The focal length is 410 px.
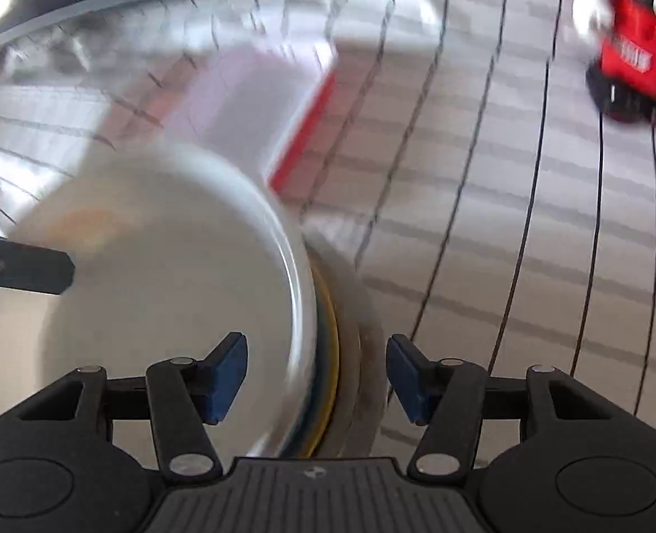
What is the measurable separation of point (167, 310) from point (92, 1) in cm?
38.9

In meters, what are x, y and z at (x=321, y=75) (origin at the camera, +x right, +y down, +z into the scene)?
(-0.004, -0.141, 0.285)

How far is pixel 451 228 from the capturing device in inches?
9.99

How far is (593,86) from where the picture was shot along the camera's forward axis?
26.0 centimetres

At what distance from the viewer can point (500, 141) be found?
0.271 meters

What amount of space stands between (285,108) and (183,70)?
0.122m

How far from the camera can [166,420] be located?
0.068 m

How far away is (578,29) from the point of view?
0.650 feet

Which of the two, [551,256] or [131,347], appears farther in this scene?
[551,256]

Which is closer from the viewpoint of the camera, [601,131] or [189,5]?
[601,131]

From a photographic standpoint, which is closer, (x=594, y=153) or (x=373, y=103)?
(x=594, y=153)

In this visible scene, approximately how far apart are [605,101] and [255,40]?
0.998ft

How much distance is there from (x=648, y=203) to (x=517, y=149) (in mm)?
107

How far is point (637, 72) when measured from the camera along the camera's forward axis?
197 mm

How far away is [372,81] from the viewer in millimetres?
322

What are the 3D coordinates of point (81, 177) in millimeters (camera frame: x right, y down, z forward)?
(-96, -34, 139)

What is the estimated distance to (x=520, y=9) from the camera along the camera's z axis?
26.6 centimetres

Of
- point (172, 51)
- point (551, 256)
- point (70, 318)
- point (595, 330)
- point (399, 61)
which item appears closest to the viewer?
point (70, 318)

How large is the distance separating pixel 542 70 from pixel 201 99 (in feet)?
0.963

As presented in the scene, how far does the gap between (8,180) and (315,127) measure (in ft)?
1.215

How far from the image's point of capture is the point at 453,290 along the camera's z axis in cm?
23.7

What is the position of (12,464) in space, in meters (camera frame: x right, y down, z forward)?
(-0.049, 0.033, 0.046)

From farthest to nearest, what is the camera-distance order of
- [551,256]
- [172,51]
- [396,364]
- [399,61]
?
[172,51]
[399,61]
[551,256]
[396,364]
